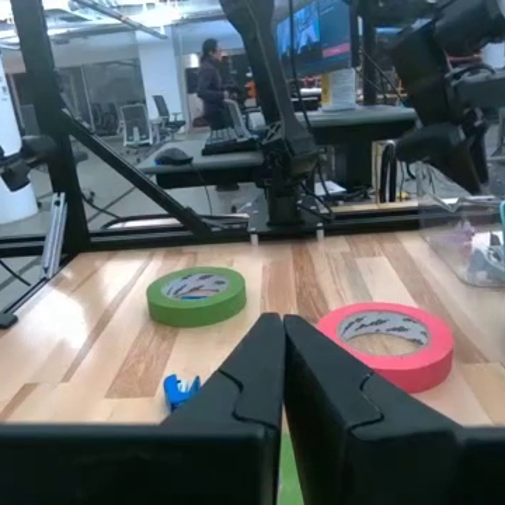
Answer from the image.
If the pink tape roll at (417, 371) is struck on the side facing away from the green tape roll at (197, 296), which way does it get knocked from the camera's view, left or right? left
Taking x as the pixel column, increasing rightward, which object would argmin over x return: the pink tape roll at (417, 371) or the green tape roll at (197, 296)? the green tape roll
